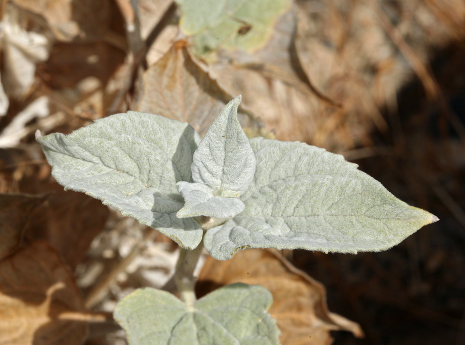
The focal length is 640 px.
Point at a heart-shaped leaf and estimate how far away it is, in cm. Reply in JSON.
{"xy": [130, 168], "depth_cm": 12.1}
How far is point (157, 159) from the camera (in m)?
0.122
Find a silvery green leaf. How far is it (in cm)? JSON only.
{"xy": [313, 206], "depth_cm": 11.7}
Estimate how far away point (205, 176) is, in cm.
12.2
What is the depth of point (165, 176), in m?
0.123
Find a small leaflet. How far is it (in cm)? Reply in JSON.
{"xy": [219, 168], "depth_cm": 12.1}
